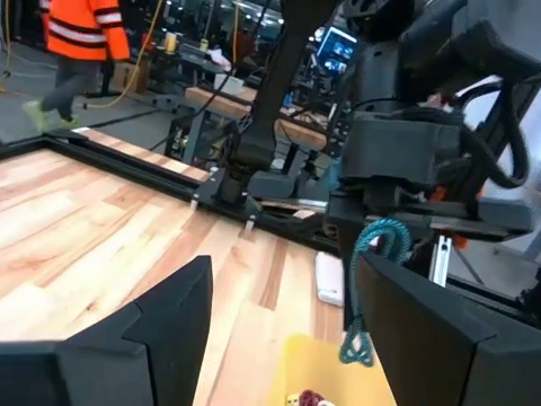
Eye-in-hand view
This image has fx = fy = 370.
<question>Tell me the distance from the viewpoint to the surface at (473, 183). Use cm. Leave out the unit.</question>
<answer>60.4</answer>
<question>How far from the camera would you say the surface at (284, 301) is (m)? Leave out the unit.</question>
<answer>0.497</answer>
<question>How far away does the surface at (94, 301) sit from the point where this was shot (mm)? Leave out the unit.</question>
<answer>375</answer>
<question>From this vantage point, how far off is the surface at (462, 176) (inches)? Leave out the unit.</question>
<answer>23.9</answer>
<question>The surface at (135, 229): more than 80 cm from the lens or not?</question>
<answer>Nope</answer>
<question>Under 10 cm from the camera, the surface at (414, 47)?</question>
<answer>Nope</answer>
